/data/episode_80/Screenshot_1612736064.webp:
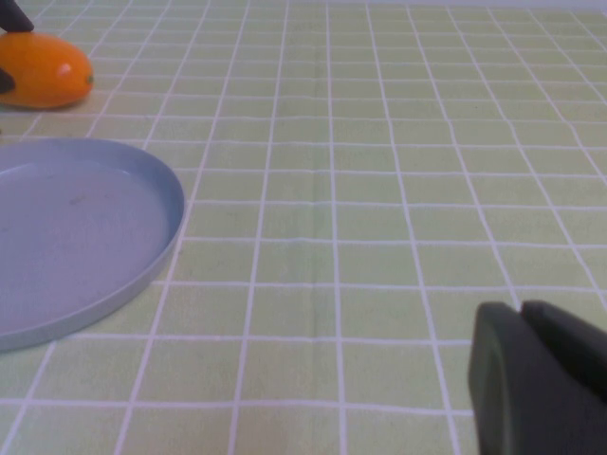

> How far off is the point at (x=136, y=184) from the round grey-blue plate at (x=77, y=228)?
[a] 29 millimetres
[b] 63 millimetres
[b]
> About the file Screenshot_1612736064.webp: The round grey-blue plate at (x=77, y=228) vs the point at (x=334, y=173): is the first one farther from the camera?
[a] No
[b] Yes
[a]
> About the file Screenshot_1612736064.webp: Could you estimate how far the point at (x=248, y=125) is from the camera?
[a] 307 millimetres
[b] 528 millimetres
[b]
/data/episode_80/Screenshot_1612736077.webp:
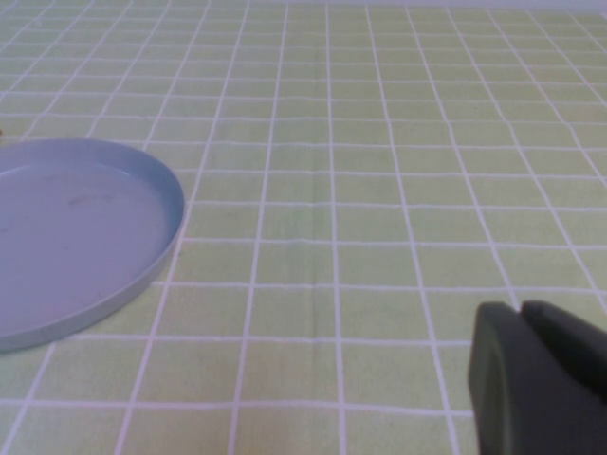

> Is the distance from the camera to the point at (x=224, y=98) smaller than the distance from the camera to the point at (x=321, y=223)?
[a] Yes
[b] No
[b]
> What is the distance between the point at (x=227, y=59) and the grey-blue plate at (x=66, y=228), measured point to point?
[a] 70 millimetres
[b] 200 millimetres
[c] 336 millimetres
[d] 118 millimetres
[c]
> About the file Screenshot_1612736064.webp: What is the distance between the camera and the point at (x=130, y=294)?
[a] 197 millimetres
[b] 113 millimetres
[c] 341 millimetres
[c]
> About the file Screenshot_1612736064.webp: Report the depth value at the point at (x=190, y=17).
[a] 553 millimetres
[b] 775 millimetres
[b]
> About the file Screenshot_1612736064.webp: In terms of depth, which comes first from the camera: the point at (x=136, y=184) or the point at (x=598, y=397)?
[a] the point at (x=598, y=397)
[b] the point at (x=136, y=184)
[a]
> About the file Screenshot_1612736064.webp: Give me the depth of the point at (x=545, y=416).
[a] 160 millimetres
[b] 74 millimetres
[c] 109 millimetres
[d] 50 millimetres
[b]
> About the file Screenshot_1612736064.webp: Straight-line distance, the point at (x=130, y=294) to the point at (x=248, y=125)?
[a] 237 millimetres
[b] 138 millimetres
[a]
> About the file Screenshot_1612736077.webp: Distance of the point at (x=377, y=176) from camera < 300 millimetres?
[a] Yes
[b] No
[b]
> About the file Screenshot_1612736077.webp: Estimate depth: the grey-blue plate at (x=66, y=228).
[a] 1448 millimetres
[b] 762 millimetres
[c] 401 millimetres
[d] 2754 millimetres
[c]
